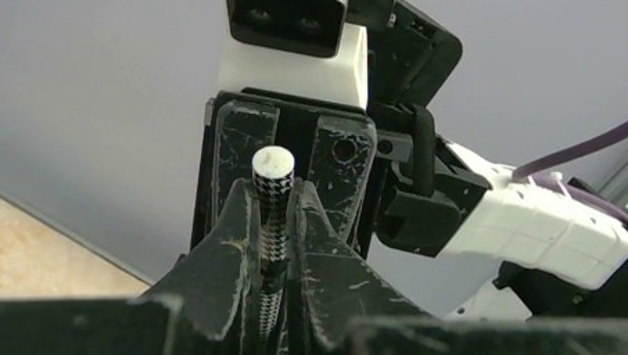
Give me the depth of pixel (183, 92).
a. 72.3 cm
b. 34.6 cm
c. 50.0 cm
a.

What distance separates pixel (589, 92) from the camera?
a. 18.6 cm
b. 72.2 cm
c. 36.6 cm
b.

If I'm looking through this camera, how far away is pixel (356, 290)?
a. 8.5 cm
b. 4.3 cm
a.

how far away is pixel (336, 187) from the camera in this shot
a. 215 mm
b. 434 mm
a.

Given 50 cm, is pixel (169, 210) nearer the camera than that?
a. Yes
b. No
b.

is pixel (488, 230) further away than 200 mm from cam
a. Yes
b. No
a.

